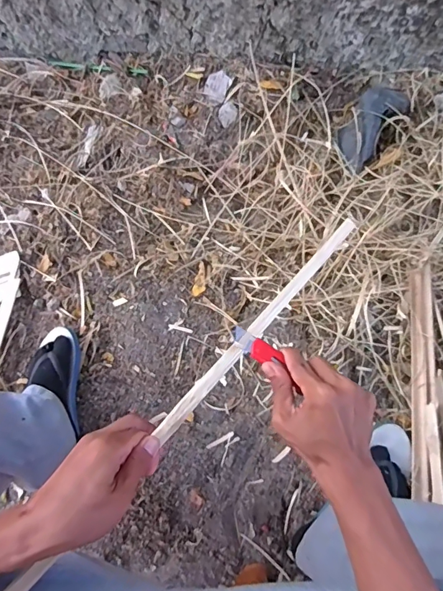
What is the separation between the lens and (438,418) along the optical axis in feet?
2.428

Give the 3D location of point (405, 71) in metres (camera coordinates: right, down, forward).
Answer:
(0.400, -0.486, 0.949)

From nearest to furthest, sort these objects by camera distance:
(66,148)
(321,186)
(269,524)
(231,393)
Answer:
(269,524) < (231,393) < (321,186) < (66,148)

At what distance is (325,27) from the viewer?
89.9 cm

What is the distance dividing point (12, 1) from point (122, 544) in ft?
3.600

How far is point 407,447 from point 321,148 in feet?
2.037

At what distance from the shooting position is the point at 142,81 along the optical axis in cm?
100.1

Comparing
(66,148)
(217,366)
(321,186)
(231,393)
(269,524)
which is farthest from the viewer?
(66,148)

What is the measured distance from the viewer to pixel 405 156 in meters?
0.909

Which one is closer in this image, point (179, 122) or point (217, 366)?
point (217, 366)

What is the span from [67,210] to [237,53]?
0.511 metres

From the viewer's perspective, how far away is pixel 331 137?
0.952m

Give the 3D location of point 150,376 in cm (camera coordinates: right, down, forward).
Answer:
(-13.4, 15.3, 82.9)

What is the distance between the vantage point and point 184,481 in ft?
2.501

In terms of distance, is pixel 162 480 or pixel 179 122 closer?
pixel 162 480

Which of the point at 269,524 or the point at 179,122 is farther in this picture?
the point at 179,122

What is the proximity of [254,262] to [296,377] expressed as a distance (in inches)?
19.55

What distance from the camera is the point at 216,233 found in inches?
36.67

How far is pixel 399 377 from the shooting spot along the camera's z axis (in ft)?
2.648

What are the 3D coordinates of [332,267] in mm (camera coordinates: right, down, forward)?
(224, -57, 882)

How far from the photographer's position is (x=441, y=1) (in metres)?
0.834

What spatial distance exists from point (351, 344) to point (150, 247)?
451 mm

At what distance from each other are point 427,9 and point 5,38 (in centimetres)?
91.7
